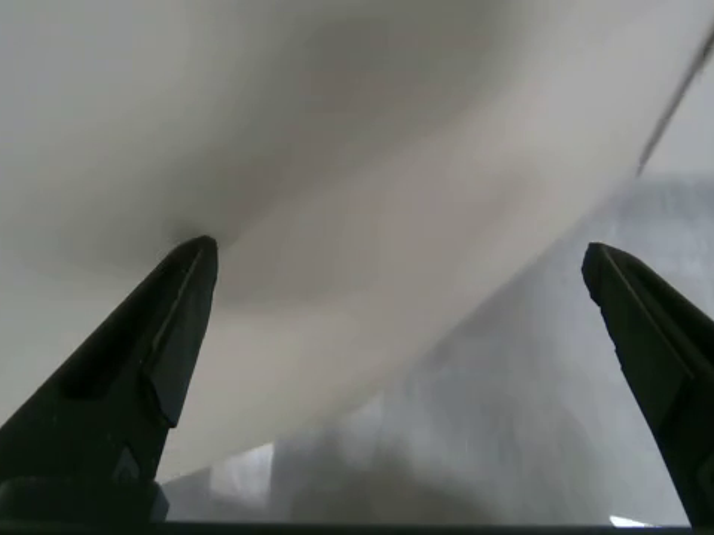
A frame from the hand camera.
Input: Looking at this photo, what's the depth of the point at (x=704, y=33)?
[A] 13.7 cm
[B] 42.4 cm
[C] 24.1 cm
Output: [C]
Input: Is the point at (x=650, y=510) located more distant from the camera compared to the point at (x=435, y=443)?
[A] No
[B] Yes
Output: [A]
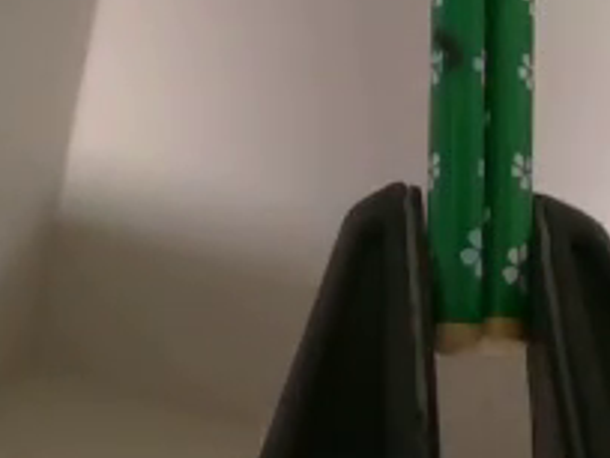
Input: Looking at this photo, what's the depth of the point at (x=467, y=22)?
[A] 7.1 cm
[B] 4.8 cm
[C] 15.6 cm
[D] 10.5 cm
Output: [C]
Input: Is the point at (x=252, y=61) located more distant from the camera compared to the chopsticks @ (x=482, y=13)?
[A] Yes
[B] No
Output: [A]
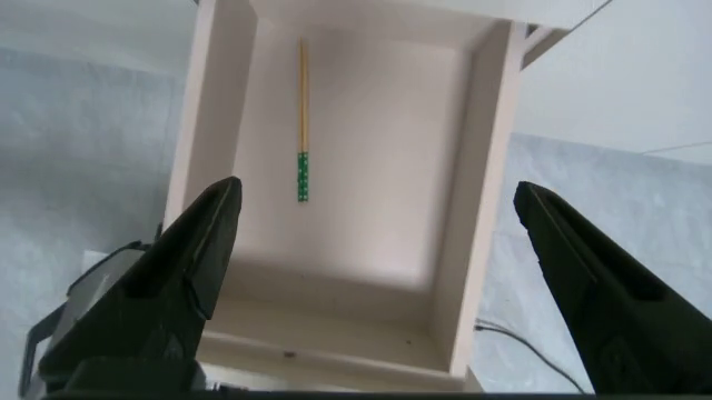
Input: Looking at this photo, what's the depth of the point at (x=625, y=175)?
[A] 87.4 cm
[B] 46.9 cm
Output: [A]
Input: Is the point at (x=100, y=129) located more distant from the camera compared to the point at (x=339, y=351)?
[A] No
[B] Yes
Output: [B]
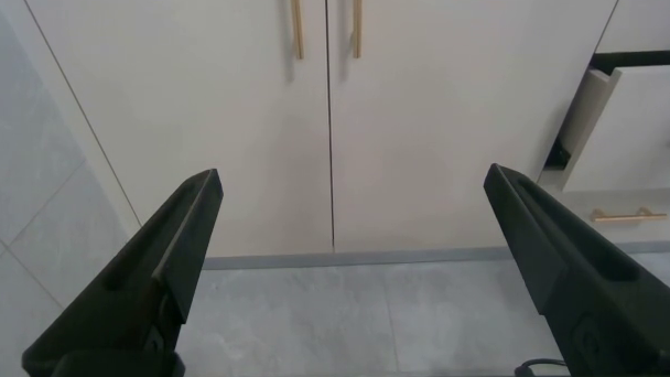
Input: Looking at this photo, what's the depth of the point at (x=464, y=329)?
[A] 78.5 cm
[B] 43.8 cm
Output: [A]
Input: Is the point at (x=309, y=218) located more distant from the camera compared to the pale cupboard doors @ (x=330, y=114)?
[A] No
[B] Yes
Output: [B]
